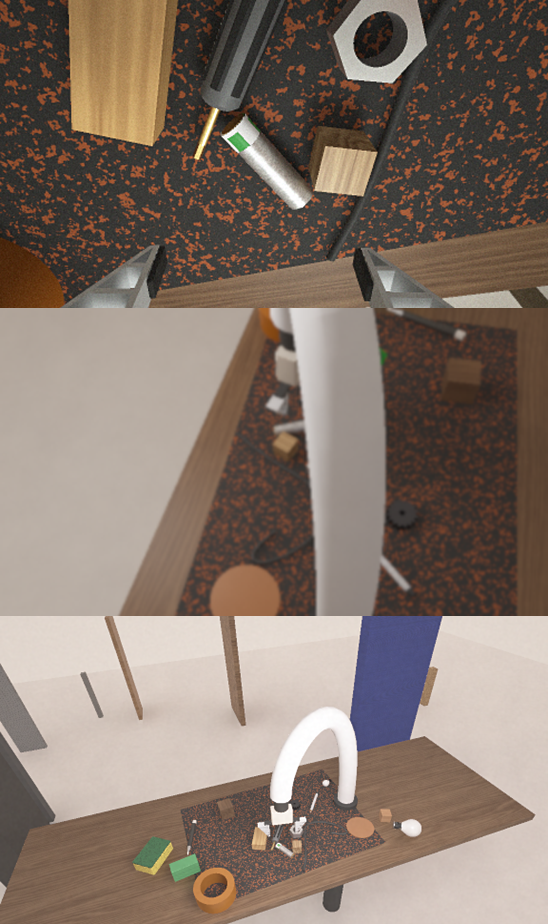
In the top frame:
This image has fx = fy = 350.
**how far away is the battery at (267, 161) from the camera in this shot
Round it.**
0.20 m

